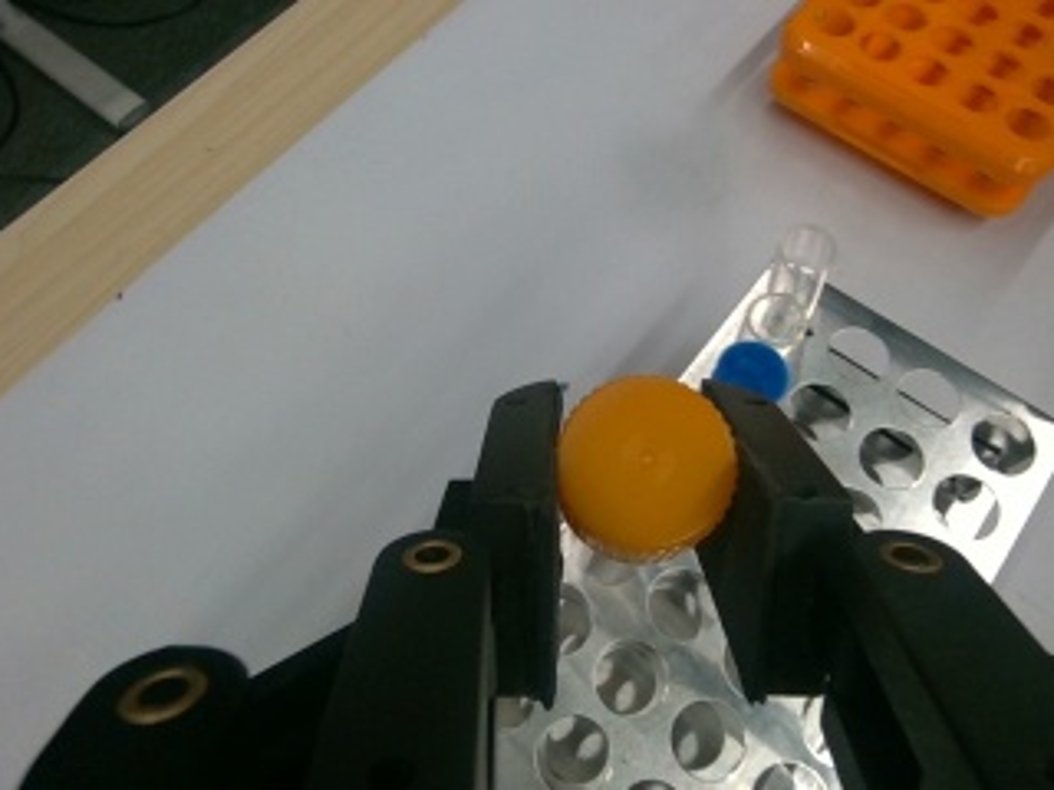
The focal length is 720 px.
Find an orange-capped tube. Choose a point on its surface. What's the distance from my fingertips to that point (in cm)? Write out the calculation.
Where the fingertips would meet: at (628, 436), depth ≈ 11.2 cm
Orange-capped tube: at (647, 452), depth ≈ 8.7 cm
Ahead = object depth - fingertip depth = 8.7 - 11.2 = -2.5 cm
Right of the fingertips ≈ 0.0 cm
Down from the fingertips ≈ 0.1 cm
Distance = √(ahead² + right² + down²) = √((-2.5)² + 0.0² + 0.1²) = 2.5 cm
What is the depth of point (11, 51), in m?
1.325
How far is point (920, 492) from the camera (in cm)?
19.8
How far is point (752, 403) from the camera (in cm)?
10.2
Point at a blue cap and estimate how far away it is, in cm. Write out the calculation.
Location: (749, 367)
Edge pixels: (722, 355), (787, 378)
Size in the image = √((787 - 722)² + (378 - 355)²) = 69 px
True size ≈ 1.5 cm
Depth = focal length · true size / size in the image = 720 · 1.5 / 69 = 15.7 cm
